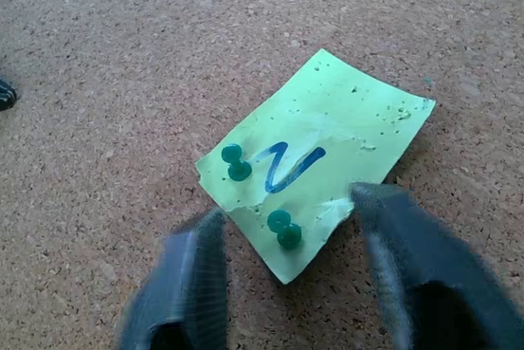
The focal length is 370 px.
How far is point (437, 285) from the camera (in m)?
0.066
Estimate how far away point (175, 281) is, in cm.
7.3
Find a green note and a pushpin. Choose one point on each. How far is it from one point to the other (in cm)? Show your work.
Green note: at (339, 126), depth ≈ 13.3 cm
Pushpin: at (239, 171), depth ≈ 13.0 cm
Difference in the image plane ≈ 3.9 cm
Depth difference = 13.3 - 13.0 = 0.3 cm
Straight-line distance = √(difference in the image plane² + depth difference²) = √(3.9² + 0.3²) = 3.9 cm
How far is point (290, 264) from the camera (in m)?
0.114
